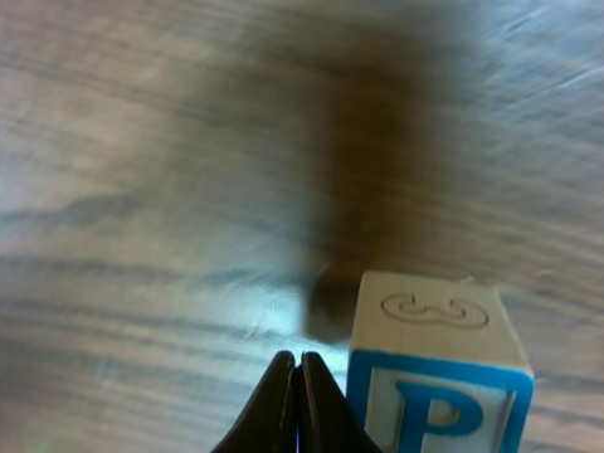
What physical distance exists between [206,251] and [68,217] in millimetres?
41

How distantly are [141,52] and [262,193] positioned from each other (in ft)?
0.138

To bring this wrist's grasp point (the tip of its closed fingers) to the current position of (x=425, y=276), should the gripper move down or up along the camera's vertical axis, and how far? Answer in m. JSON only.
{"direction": "up", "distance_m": 0.023}

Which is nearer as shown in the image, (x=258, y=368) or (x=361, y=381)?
(x=361, y=381)

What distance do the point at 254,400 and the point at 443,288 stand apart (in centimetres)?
4.8

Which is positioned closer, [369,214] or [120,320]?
[369,214]

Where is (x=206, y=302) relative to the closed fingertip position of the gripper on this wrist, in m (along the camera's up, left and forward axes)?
(0.014, 0.024, 0.016)

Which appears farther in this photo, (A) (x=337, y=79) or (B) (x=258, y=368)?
(B) (x=258, y=368)

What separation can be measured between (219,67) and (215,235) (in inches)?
1.58

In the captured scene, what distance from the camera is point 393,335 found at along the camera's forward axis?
7.8cm

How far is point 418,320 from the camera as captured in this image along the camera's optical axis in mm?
83

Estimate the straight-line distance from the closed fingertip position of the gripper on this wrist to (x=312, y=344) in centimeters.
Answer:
1.4

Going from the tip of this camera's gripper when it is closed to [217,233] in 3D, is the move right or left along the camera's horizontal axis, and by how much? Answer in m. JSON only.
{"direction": "left", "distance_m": 0.020}

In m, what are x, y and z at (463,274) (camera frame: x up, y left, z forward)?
(-0.011, -0.037, 0.093)

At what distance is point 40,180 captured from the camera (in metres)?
0.109

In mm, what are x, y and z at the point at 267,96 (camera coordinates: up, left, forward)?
(28, 8, 89)

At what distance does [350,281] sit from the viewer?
99 mm

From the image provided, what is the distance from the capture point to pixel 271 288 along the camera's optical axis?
0.105m

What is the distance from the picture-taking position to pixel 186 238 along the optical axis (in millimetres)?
105

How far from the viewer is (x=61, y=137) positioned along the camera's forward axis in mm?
103

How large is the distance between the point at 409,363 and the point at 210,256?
5.6cm

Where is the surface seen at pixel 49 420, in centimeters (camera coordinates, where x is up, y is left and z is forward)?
(-7.0, 9.0, 14.3)

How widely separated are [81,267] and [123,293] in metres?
0.015

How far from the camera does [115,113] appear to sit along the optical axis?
9.8 cm

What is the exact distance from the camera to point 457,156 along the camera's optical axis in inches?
3.34
